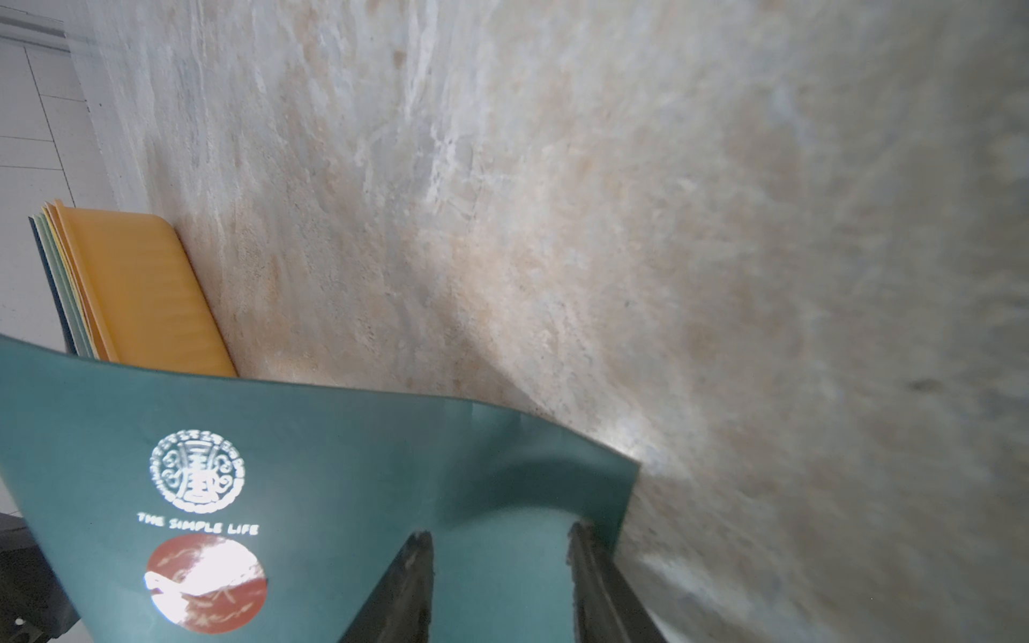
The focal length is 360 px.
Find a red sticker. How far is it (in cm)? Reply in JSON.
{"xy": [205, 579], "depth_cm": 12.4}
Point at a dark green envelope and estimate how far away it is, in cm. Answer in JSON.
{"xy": [312, 472], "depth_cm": 11.6}
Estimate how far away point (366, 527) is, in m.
0.119
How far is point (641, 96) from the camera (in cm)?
6.6
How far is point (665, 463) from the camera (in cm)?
7.7
